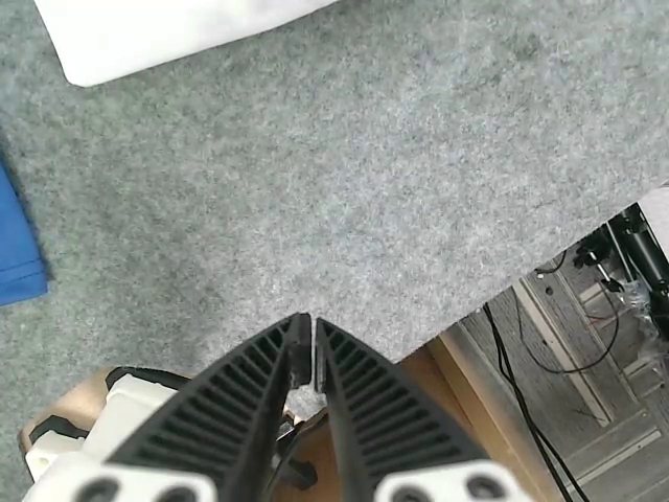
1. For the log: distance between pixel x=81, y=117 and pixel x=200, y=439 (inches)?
7.2 inches.
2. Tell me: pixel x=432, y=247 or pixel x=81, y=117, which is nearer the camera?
Pixel x=81, y=117.
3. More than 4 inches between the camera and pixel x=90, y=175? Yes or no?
Yes.
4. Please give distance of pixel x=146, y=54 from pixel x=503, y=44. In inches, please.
6.3 inches.
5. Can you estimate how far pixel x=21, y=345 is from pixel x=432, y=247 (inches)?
8.7 inches.
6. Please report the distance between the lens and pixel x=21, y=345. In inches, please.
9.6 inches.
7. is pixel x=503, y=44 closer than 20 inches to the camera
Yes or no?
Yes.
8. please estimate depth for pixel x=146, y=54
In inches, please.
7.7 inches.
